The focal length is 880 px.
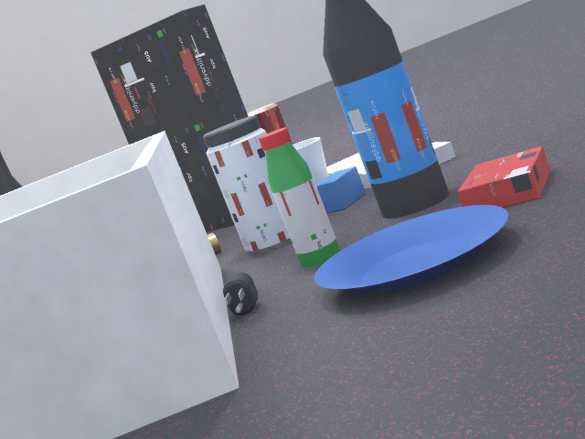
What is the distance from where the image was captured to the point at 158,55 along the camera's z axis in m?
1.210

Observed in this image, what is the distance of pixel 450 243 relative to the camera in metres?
0.755

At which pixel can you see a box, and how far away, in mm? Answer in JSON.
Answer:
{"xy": [175, 97], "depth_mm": 1221}

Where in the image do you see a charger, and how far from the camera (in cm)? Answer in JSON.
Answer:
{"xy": [240, 294], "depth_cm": 77.4}

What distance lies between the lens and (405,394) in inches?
20.15

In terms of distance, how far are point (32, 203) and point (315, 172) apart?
37.3cm

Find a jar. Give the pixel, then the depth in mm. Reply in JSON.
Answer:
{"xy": [246, 184], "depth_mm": 986}

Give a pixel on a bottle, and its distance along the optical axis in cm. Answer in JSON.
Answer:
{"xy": [298, 200], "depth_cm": 85.3}

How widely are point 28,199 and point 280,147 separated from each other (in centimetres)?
30.5

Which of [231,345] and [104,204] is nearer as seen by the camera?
[104,204]

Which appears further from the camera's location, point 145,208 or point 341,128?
point 341,128

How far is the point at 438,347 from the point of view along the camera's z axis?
561 mm

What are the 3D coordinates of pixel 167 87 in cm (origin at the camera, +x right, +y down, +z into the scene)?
(-17.4, -18.4, 122.2)

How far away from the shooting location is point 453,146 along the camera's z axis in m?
1.202

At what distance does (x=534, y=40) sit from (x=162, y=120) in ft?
3.987

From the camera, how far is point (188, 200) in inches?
35.87

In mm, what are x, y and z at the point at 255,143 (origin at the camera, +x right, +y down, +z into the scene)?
(-41, -85, 985)

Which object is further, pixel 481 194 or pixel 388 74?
pixel 388 74

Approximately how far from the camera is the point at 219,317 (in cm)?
70.0

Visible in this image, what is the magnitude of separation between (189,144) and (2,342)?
671 millimetres

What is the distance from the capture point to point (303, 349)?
0.648 m
